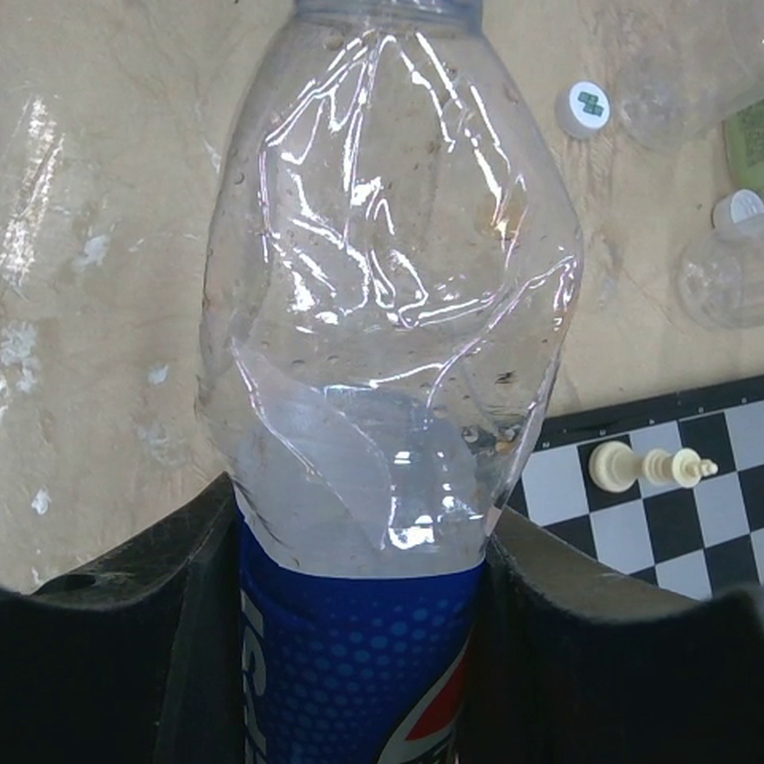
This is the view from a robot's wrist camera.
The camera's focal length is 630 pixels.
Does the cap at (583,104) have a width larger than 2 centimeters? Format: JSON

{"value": true}

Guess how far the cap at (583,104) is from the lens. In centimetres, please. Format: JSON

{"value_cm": 35.8}

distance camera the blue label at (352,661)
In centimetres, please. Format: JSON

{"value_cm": 8.4}

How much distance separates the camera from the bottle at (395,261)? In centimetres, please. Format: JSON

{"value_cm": 7.3}

